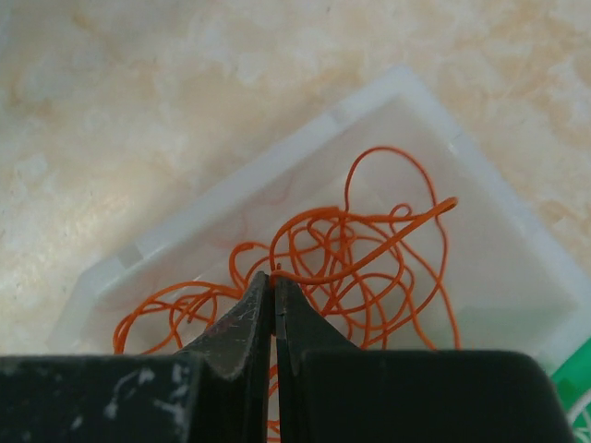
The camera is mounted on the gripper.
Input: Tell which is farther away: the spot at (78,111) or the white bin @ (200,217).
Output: It's the spot at (78,111).
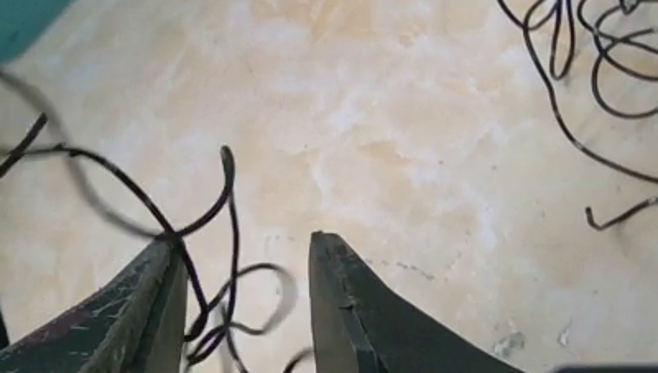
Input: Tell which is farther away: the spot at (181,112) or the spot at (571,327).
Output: It's the spot at (181,112).
